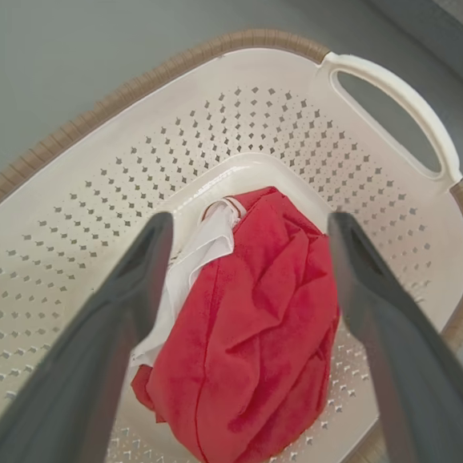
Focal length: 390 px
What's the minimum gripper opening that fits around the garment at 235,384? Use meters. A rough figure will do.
0.11 meters.
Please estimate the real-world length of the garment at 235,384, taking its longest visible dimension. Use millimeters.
177 millimeters.
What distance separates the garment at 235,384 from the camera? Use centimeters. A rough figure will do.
23 centimeters.
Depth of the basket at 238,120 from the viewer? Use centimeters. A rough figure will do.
32 centimeters.
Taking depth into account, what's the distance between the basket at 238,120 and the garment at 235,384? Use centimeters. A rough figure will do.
20 centimeters.
